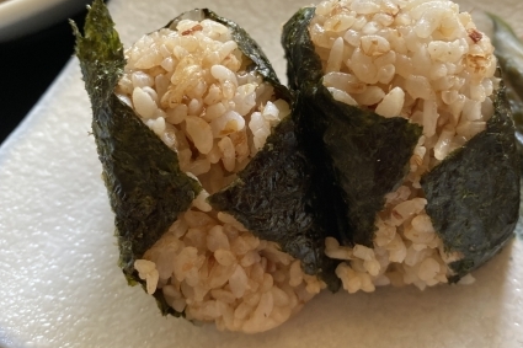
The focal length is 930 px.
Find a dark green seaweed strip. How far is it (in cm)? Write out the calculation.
Position in the image: (128, 149)
Edges: (89, 9), (163, 309)
Size in pixels = √((163 - 89)² + (309 - 9)²) = 309 px
Actual size ≈ 6.4 cm
Distance = focal length × actual size / size in pixels = 930 × 6.4 / 309 = 19.3 cm
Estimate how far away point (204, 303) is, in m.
0.199
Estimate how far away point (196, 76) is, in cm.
18.6
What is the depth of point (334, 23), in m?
0.191
